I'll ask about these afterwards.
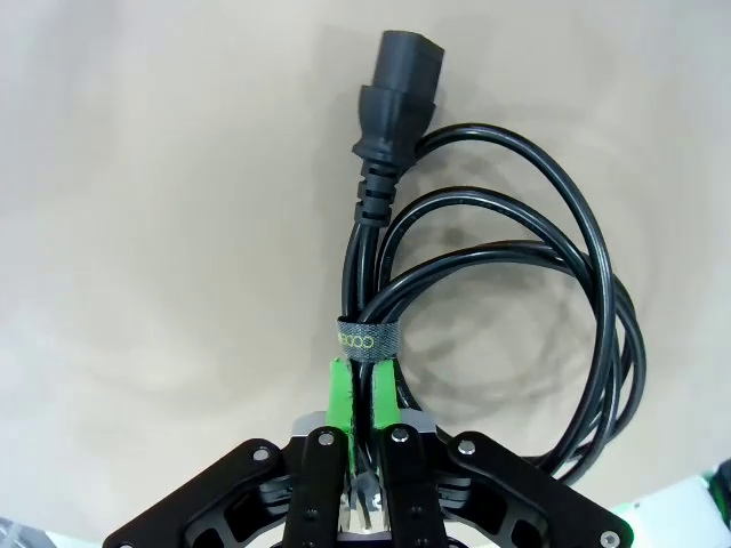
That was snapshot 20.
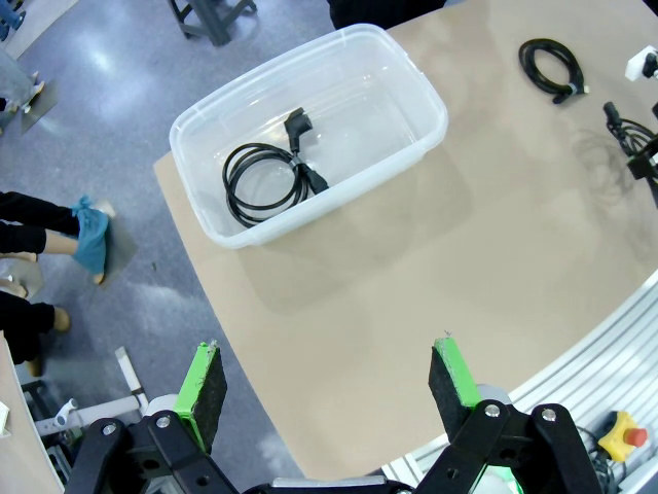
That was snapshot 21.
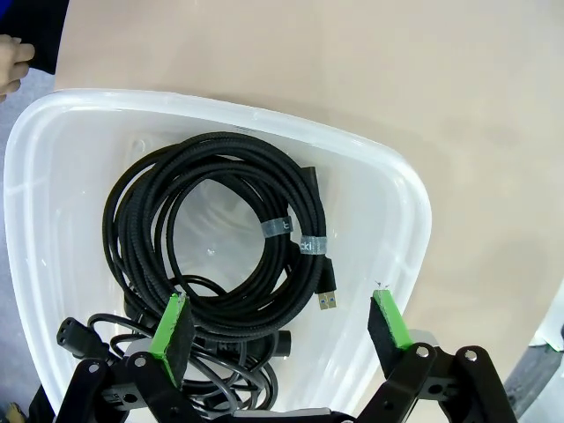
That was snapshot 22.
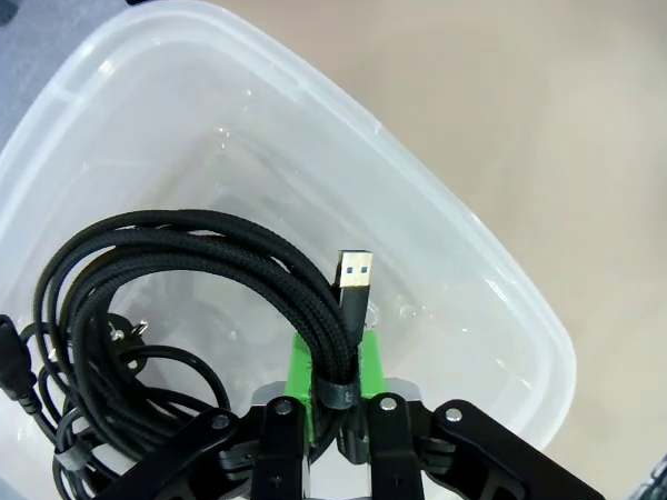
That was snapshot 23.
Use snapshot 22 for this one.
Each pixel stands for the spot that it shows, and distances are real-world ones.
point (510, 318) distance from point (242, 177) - 37 centimetres
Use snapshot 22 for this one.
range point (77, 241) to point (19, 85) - 30 centimetres
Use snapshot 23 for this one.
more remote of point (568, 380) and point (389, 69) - point (389, 69)
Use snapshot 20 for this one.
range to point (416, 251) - 16 centimetres
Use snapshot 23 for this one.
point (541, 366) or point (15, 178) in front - point (15, 178)
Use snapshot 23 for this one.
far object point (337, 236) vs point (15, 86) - point (15, 86)
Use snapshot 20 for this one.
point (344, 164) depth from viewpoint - 15 centimetres
